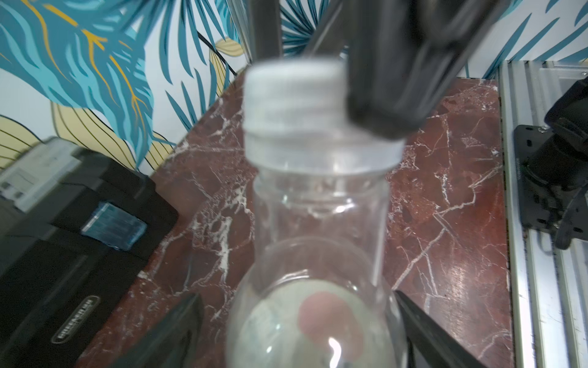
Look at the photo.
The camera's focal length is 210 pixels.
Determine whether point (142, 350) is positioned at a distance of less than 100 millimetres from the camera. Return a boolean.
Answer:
true
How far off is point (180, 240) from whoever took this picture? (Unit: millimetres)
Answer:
about 403 millimetres
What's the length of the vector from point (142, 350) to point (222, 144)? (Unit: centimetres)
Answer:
about 50.9 centimetres
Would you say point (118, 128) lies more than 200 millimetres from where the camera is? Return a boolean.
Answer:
true
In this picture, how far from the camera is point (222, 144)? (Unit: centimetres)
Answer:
about 53.1 centimetres
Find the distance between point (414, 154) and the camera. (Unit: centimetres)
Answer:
about 40.8 centimetres
